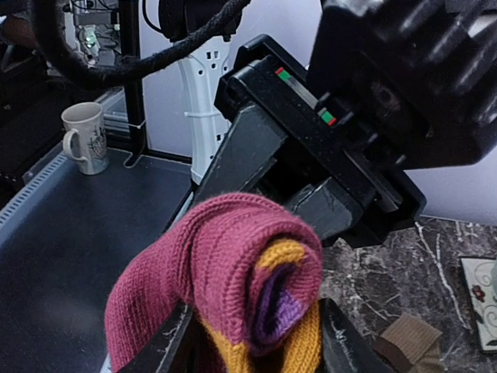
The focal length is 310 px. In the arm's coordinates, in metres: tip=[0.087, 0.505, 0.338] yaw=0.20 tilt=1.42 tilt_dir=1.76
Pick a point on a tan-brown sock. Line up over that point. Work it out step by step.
Tan-brown sock: at (407, 343)
Spot straight below the gripper: (257, 313)
Error right in the picture ≈ 0.255 m
Error up in the picture ≈ 0.099 m (measured in the arm's xy plane; from this camera angle, the point appears below the landing spot)
Picture right, in the arm's axes = (cos(yaw), sin(yaw)) = (cos(0.20), sin(0.20)) = (0.980, 0.199)
Picture up, in the arm's axes = (-sin(yaw), cos(yaw)) = (-0.199, 0.980)
Move = error right × picture right + error up × picture up = 0.255 × (0.980, 0.199) + 0.099 × (-0.199, 0.980) = (0.230, 0.148) m
Target = tip + move = (0.087, 0.505) + (0.230, 0.148) = (0.317, 0.653) m
Distance to move = √(0.230² + 0.148²) = 0.274 m
Lined up to begin with (within 0.02 m)? 0.274 ≥ 0.02, so no
